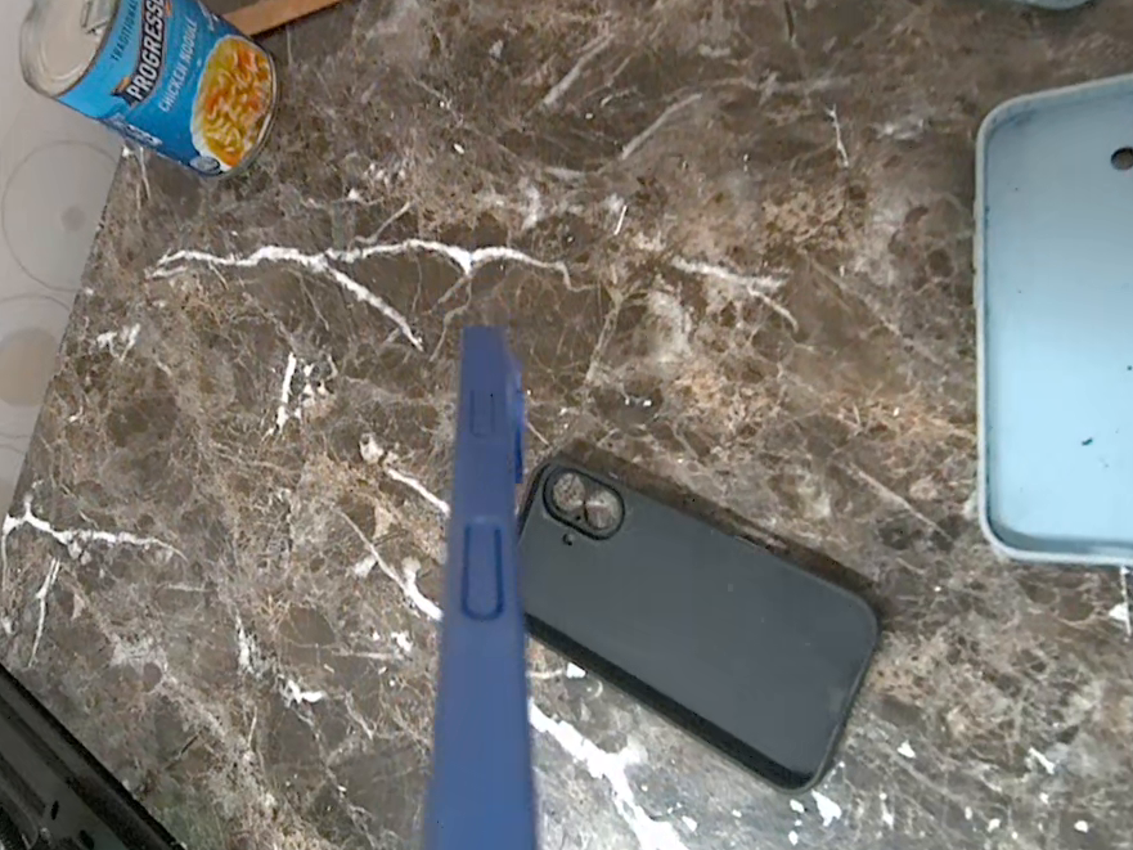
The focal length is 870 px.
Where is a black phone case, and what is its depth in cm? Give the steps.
Location: (738, 643)
Edge pixels: (641, 700), (726, 530)
Size in the image = sqrt((726 - 641)**2 + (700 - 530)**2) = 190 px
True size ~ 7.3 cm
Distance = focal length * true size / size in the image = 870 * 7.3 / 190 = 33.4 cm
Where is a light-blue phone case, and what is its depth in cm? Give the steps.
Location: (1116, 241)
Edge pixels: (1106, 79), (1127, 565)
Size in the image = sqrt((1127 - 1106)**2 + (565 - 79)**2) = 486 px
True size ~ 15.1 cm
Distance = focal length * true size / size in the image = 870 * 15.1 / 486 = 27.0 cm
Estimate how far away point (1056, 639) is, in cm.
28.0
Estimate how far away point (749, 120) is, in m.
0.36
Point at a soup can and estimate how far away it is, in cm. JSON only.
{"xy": [130, 53], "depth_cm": 44.0}
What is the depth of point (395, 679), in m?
0.42
